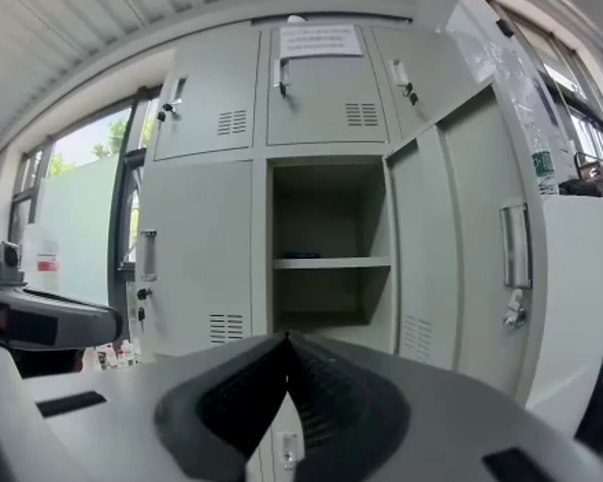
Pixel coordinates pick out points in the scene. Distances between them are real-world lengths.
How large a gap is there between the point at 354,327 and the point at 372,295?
0.112 metres

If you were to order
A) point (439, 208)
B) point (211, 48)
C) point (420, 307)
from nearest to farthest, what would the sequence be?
point (439, 208), point (420, 307), point (211, 48)

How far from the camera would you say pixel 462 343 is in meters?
0.231

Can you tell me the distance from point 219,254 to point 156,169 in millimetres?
259

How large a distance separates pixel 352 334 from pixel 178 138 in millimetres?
675

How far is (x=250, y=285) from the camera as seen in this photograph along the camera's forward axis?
1.268 ft

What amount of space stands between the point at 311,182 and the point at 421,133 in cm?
32.4

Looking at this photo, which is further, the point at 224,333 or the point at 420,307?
the point at 224,333

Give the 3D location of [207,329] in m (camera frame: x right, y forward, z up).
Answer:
(-0.185, 0.374, -0.178)

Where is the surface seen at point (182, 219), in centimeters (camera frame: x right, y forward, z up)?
(-24.5, 38.9, 4.3)

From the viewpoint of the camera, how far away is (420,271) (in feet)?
1.062

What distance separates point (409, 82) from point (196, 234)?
57.6cm

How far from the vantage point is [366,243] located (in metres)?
0.640

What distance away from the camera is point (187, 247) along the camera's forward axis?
0.384 metres

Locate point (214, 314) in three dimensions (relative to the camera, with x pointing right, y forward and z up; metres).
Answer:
(-0.170, 0.378, -0.146)

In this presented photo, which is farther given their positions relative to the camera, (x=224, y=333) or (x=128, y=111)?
(x=128, y=111)

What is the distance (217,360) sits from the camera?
72mm

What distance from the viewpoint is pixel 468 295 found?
0.765ft

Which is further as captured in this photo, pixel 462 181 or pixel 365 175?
pixel 365 175

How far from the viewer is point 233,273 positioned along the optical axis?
1.267 ft

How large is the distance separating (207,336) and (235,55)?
0.705 meters

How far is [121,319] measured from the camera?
0.386 feet

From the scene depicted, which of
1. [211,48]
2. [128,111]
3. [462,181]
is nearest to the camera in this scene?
[462,181]
